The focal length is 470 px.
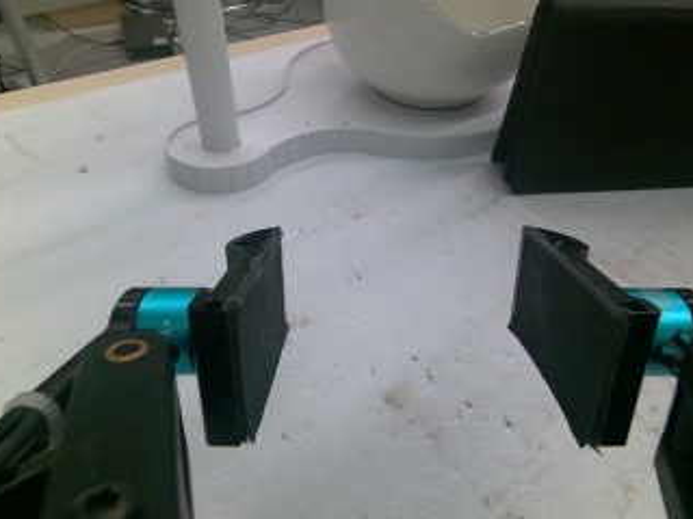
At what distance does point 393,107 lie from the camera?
11.67 inches

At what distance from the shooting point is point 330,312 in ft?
0.63

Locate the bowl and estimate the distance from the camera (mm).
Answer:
(421, 50), 248 mm

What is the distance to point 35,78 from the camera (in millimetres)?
1524

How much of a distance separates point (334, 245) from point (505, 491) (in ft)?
0.41

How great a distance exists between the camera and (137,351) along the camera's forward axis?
0.231ft

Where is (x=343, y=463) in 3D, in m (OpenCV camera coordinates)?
(-0.001, 0.065, 0.149)

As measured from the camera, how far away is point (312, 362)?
0.18m

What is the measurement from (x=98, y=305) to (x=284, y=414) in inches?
3.61

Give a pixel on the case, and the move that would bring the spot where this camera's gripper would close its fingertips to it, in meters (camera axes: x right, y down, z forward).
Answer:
(659, 98), offset (0.145, -0.089, 0.118)

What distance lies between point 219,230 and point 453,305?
115 millimetres

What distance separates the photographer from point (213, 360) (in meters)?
0.08

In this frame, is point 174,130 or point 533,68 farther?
point 174,130

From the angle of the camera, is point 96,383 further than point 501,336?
No

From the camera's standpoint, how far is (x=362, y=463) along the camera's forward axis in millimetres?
149

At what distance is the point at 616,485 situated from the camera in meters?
0.15

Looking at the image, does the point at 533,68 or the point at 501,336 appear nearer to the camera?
the point at 501,336

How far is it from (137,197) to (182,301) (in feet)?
0.60

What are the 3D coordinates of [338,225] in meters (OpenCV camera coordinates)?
(-0.004, -0.016, 0.233)
